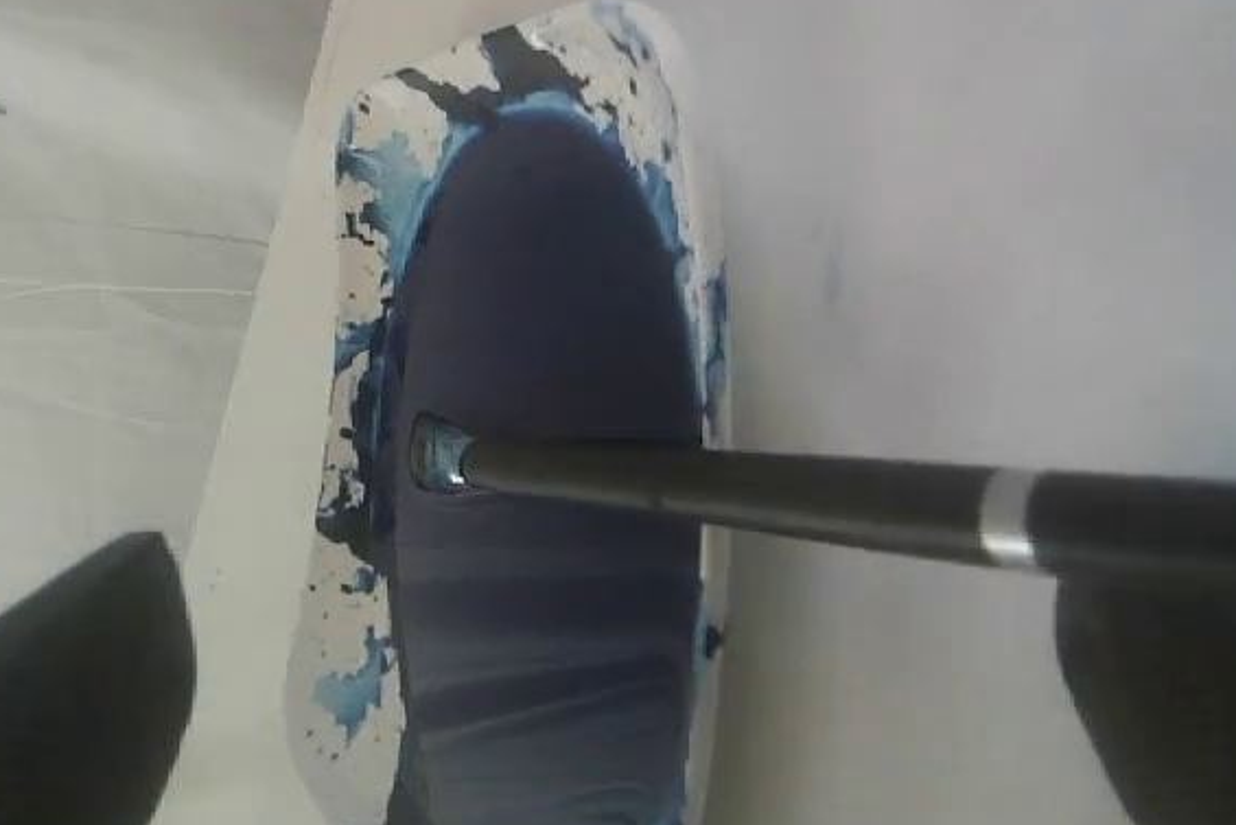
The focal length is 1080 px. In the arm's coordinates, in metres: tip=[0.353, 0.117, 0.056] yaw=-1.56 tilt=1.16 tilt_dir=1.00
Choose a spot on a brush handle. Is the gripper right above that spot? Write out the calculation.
Brush handle: pixel (1217, 537)
Spot straight below the gripper: (994, 598)
Offset right in the picture ≈ 0.054 m
Offset up in the picture ≈ 0.010 m
Picture right, in the arm's axes = (cos(yaw), sin(yaw)) = (cos(-1.56), sin(-1.56)) = (0.011, -1.000)
Picture up, in the arm's axes = (-sin(yaw), cos(yaw)) = (1.000, 0.011)
Move = offset right * picture right + offset up * picture up = 0.054 * (0.011, -1.000) + 0.010 * (1.000, 0.011) = (0.011, -0.054) m
Target = tip + move = (0.353, 0.117) + (0.011, -0.054) = (0.364, 0.063) m
Length of the move = sqrt(0.011^2 + (-0.054)^2) = 0.055 m
Lined up (within 0.02 m)? 0.055 >= 0.02, so no
